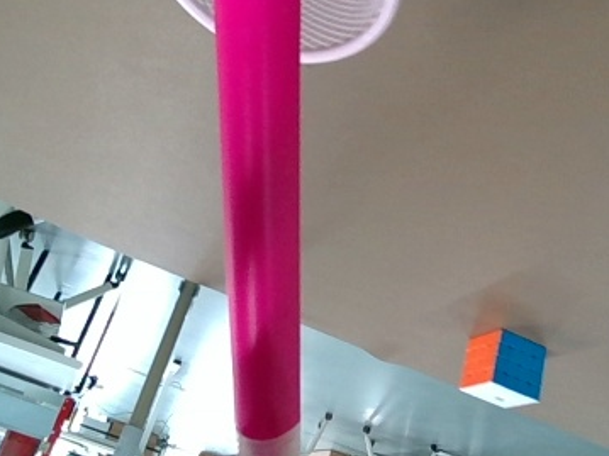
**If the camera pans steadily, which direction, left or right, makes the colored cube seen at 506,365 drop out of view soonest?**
left

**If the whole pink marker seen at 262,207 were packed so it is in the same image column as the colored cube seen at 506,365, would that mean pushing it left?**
no

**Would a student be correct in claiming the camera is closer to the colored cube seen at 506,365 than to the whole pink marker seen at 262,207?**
no

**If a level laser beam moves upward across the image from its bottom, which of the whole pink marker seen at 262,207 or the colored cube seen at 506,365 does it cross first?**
the colored cube

